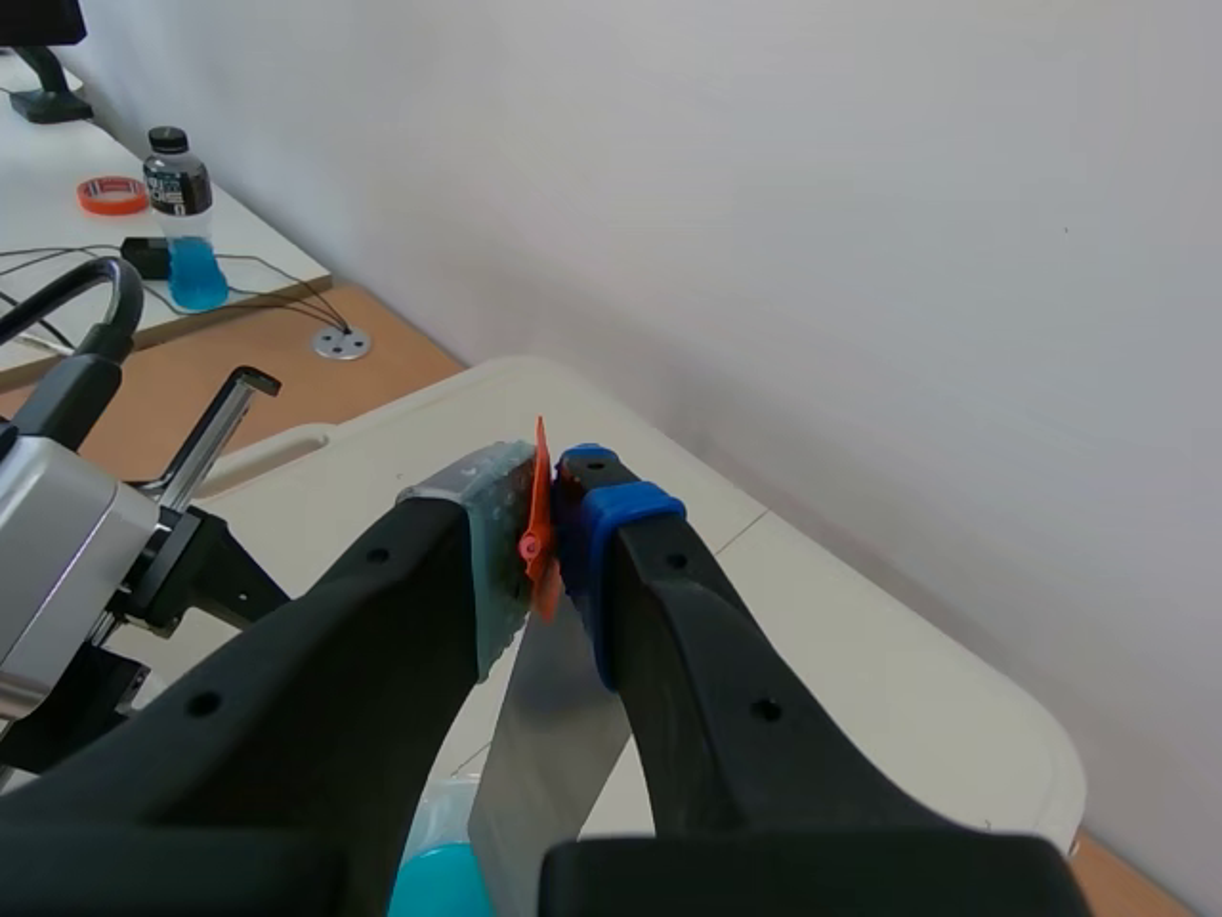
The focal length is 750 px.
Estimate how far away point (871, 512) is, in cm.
70.2
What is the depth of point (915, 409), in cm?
63.2
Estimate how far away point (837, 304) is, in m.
0.635
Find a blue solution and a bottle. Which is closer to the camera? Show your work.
Blue solution: pixel (197, 281), depth ≈ 95.5 cm
Bottle: pixel (176, 176), depth ≈ 85.0 cm
Comparison: 85.0 < 95.5
Closer: bottle
